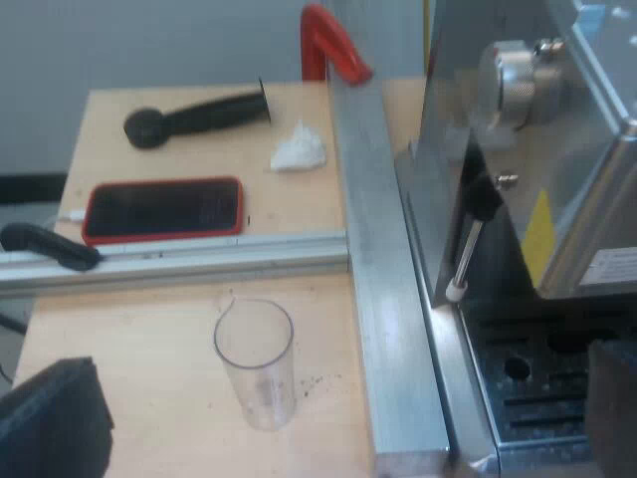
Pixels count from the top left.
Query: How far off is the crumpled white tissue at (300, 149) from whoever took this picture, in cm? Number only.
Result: 61.9
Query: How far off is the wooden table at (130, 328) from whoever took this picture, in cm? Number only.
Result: 52.5
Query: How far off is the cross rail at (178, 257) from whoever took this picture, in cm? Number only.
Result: 53.4
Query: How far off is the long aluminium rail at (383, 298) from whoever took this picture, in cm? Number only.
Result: 48.0
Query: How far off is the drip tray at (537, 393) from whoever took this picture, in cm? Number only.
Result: 42.5
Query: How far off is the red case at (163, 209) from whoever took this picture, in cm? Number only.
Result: 58.3
